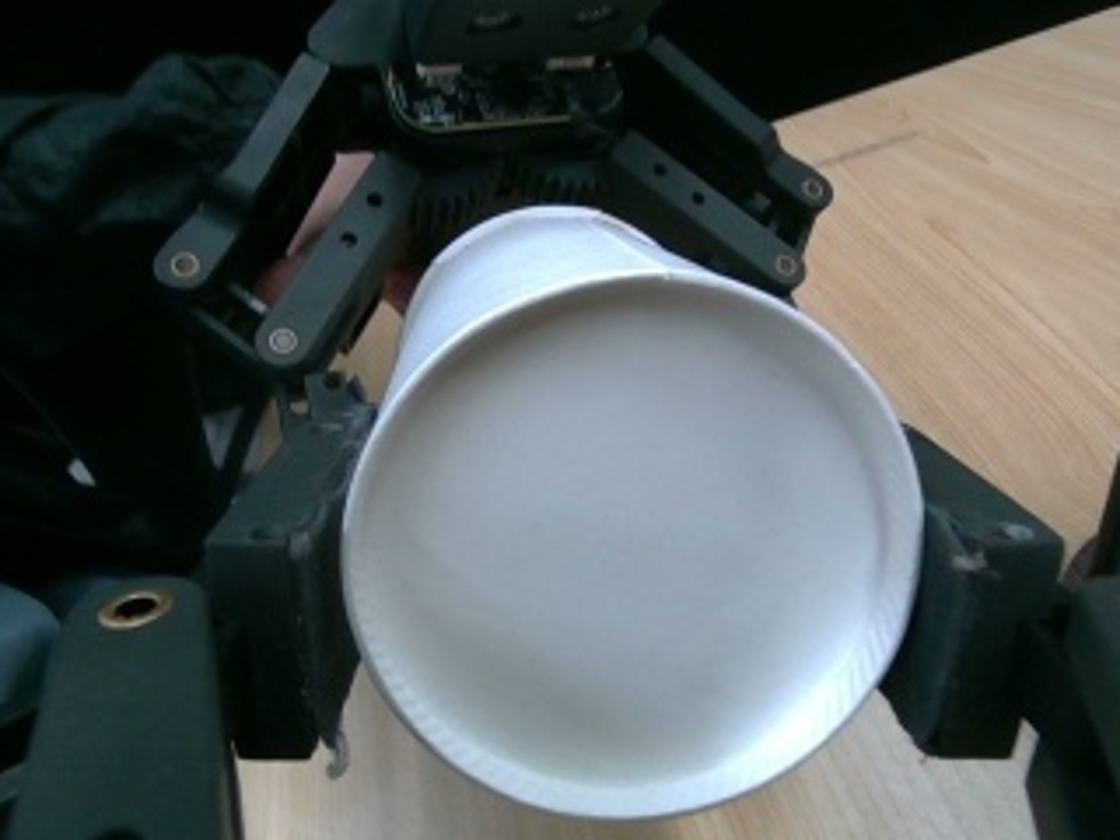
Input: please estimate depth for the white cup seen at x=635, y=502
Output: It's roughly 7.4 centimetres from the lens.
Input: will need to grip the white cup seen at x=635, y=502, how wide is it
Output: 5.5 centimetres
